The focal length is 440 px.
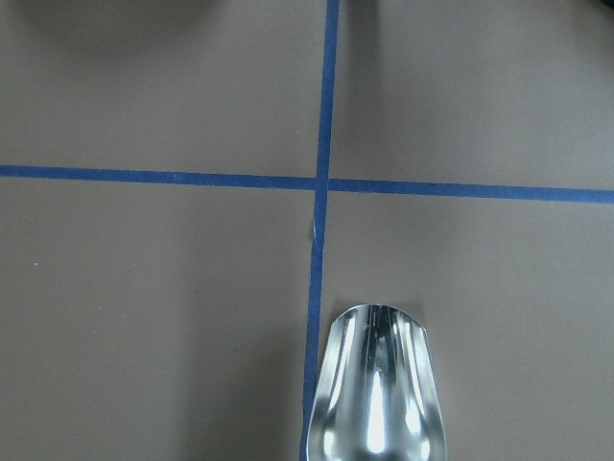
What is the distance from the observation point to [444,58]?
352mm

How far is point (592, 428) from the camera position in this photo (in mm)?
331

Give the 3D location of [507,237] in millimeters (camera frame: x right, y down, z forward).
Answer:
(154, 7, 343)

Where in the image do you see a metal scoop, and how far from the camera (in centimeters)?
(379,385), 32.6 centimeters

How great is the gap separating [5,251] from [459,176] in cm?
38.6

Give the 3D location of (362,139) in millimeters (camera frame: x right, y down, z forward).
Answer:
(43, -72, 356)

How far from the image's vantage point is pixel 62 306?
37.5 cm

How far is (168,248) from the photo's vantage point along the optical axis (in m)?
0.368

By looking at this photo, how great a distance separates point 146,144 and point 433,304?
0.882ft

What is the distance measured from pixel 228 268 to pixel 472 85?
24.3 centimetres

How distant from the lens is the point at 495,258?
1.125 feet

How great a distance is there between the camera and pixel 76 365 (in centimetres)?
37.1

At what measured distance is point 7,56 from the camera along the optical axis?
0.388 metres

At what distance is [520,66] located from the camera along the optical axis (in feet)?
1.136

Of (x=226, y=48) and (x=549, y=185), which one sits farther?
(x=226, y=48)

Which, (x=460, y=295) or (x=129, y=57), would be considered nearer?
(x=460, y=295)

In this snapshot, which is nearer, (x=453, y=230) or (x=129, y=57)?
(x=453, y=230)

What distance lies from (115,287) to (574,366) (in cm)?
36.8
